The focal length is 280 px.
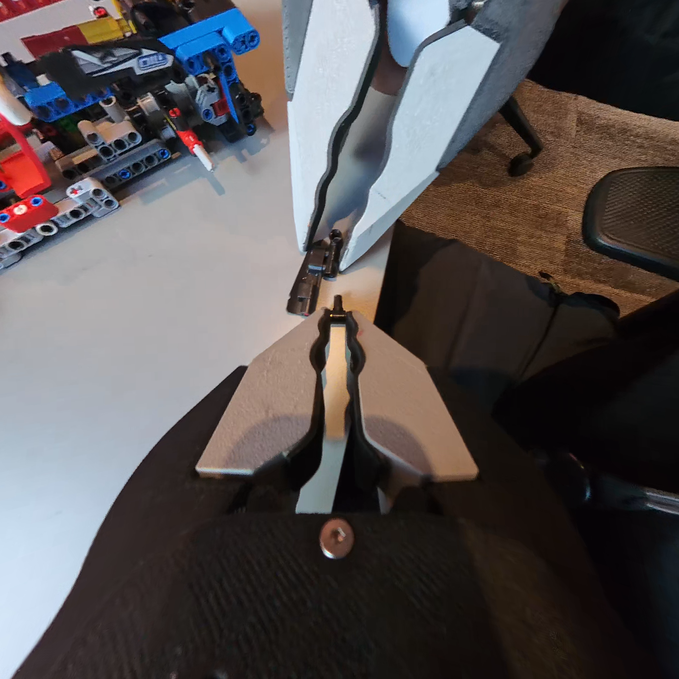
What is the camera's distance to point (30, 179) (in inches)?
5.43

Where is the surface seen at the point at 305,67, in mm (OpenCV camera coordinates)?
(-13, -105, 110)

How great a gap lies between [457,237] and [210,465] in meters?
1.021

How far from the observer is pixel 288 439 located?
0.071 metres

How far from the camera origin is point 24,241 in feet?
0.489

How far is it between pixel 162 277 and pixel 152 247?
0.063 ft

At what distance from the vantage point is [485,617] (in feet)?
0.136

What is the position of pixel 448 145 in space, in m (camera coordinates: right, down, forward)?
(0.044, -0.078, 0.114)

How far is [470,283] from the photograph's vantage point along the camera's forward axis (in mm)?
270

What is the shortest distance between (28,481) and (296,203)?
18.2cm

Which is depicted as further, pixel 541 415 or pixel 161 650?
pixel 541 415

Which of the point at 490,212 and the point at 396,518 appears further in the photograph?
the point at 490,212

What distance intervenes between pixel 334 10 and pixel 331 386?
14.8cm

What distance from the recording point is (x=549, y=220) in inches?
37.44

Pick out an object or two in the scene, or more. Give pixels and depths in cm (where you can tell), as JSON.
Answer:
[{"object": "small black pin", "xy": [337, 305], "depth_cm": 15.0}, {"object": "worktop", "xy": [128, 330], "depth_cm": 14.9}, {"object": "main model", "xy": [121, 110]}, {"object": "sub-assembly", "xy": [312, 279], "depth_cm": 15.7}]

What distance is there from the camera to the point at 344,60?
0.107m

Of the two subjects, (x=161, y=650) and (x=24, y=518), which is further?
(x=24, y=518)

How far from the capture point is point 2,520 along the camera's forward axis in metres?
0.129
